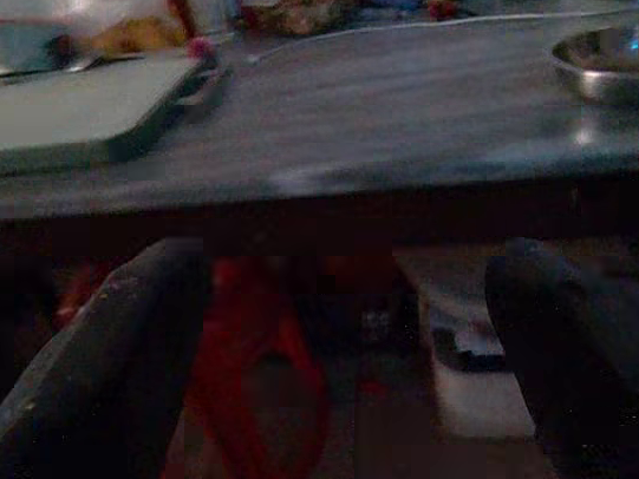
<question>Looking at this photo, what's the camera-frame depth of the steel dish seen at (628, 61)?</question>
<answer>It's 0.359 meters away.</answer>
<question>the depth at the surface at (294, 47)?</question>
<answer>Around 0.605 meters.</answer>
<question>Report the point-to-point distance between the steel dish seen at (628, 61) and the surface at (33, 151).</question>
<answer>The distance is about 0.462 meters.</answer>
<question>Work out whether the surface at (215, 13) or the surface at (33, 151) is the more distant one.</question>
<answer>That's the surface at (215, 13).</answer>
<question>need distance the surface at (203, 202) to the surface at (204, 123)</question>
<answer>It comes to 0.119 meters.</answer>
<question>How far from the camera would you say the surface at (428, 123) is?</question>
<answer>Depth: 0.343 meters.</answer>
